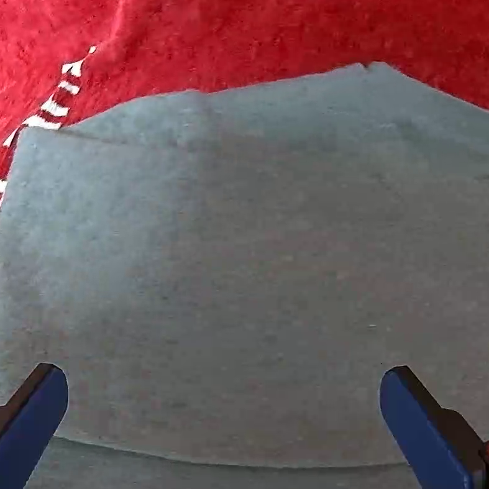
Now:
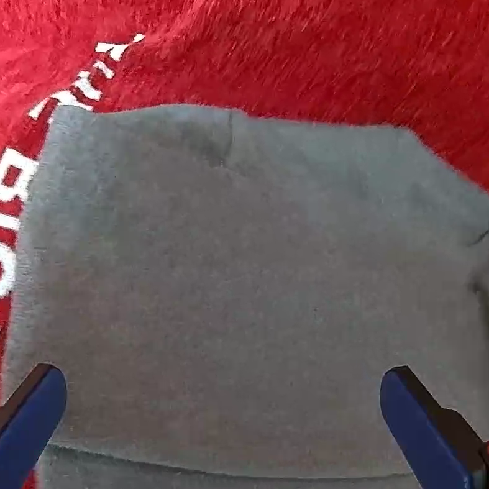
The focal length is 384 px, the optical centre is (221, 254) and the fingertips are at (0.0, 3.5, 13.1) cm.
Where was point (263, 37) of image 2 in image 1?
[191, 13]
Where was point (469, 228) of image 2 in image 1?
out of view
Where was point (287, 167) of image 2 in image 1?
[245, 134]
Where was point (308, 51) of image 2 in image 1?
[242, 13]
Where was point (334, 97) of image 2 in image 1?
[286, 51]
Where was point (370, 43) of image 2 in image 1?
out of view
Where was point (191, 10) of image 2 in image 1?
[119, 10]
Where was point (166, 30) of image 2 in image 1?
[108, 35]
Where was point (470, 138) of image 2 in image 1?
[455, 58]
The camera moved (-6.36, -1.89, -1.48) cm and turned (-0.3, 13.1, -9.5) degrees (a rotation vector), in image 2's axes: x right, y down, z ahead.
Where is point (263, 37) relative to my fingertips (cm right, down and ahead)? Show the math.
Match in image 1: (191, 13)
Lens distortion: noticeable, but triangulation still works here
Without the rotation = (191, 13) rotated by (0.3, -13.1, 9.5) degrees = (143, -7)
Disparity in x = 143 - 263 = -120 px
Pixels from centre = 143 - 221 = -78 px
Depth = (focal length * move right - pixels from centre * move ahead) / disparity = (384 * (-6.36) - (-78) * (-1.48)) / (-120) = (-2442.24 - 115.44) / (-120) = -2557.68 / (-120) = 21.3 cm
Right of the camera ≈ 2.6 cm
Down from the camera ≈ -13.7 cm
Offset = (right, down, depth) - fingertips = (2.6, -13.7, 21.3) - (0.0, 3.5, 13.1) = (2.6, -17.2, 8.2) cm
Would closing now pinch that exact spot? no
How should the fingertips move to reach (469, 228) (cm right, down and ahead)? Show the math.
Match in image 1: out of view, so can't triangulate
Estimated depth ≈ 26.8 cm
Right of the camera ≈ 20.4 cm
Down from the camera ≈ -2.1 cm
Offset = (right, down, depth) - fingertips = (20.4, -2.1, 26.8) - (0.0, 3.5, 13.1) = (20.4, -5.6, 13.7) cm
Would closing now pinch that exact spot? no
